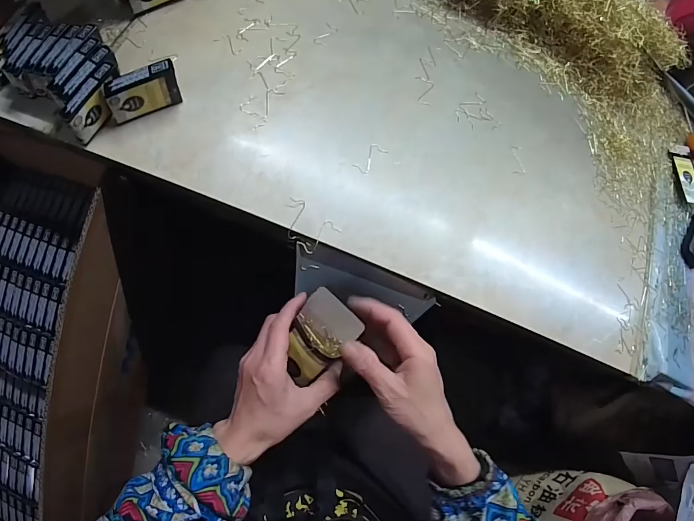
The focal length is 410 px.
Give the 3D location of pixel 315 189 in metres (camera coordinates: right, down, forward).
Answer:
(-0.031, -0.070, 0.394)

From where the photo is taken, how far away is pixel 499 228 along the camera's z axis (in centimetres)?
42.4

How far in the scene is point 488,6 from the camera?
1.580 ft

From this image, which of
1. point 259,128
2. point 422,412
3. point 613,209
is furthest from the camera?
point 613,209

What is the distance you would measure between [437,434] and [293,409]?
0.126 m

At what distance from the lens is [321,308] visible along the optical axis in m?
0.366

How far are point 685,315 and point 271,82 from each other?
664 millimetres

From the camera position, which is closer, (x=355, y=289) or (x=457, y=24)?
(x=355, y=289)

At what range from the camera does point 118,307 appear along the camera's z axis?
20.46 inches

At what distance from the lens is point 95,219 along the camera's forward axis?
1.311 feet

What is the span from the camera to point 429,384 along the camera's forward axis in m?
0.317

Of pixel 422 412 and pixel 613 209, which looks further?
pixel 613 209

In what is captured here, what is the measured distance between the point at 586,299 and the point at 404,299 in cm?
22.8

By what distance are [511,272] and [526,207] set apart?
8.2 centimetres

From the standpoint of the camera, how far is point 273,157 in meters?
0.392

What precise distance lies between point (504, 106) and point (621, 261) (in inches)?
10.14

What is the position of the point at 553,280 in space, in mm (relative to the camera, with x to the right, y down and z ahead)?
(236, 19, 425)

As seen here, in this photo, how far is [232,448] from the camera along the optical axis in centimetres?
33.1

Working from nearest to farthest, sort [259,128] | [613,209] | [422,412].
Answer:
[422,412] < [259,128] < [613,209]

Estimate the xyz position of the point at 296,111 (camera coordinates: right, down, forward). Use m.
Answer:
(-0.055, -0.157, 0.408)

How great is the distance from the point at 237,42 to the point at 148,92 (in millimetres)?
127

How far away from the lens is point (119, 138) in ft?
1.205
